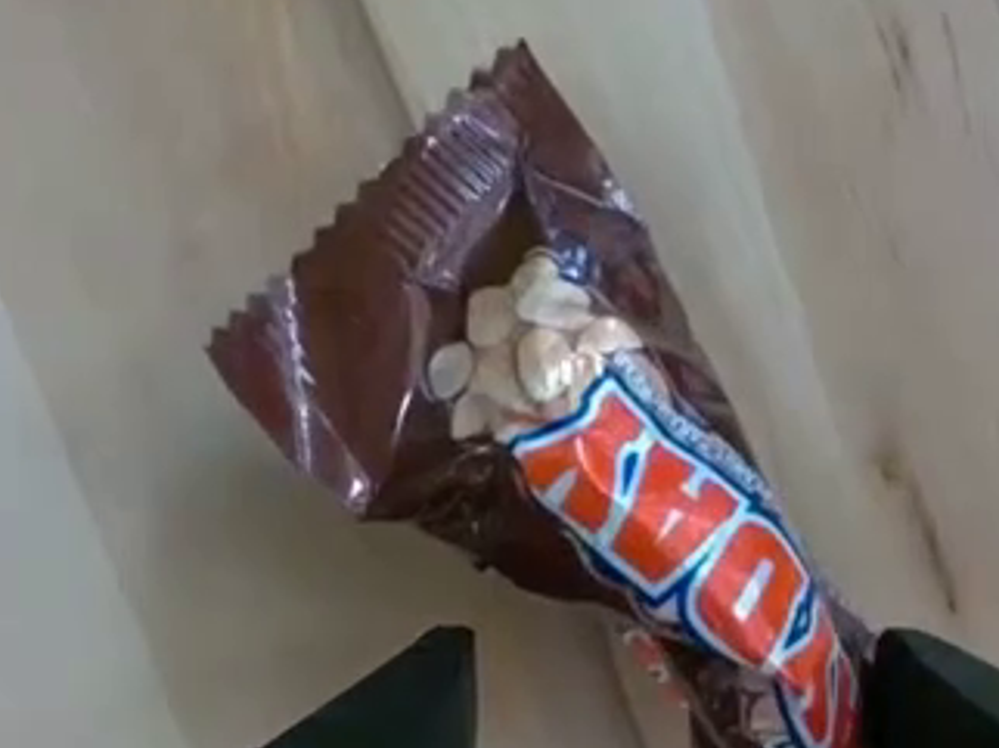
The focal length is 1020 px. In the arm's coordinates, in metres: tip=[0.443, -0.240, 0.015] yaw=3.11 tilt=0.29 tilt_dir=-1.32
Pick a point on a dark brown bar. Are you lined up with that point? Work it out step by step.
Dark brown bar: pixel (615, 554)
Where the gripper would land: (708, 687)
Error right in the picture ≈ -0.010 m
Error up in the picture ≈ 0.016 m
Picture right, in the arm's axes = (cos(yaw), sin(yaw)) = (cos(3.11), sin(3.11)) = (-1.000, 0.032)
Picture up, in the arm's axes = (-sin(yaw), cos(yaw)) = (-0.032, -1.000)
Move = error right × picture right + error up × picture up = -0.010 × (-1.000, 0.032) + 0.016 × (-0.032, -1.000) = (0.009, -0.016) m
Goal = tip + move = (0.443, -0.240) + (0.009, -0.016) = (0.452, -0.256) m
Length of the move = √(0.009² + (-0.016)²) = 0.018 m
Lined up (within 0.02 m)? 0.018 < 0.02, so yes
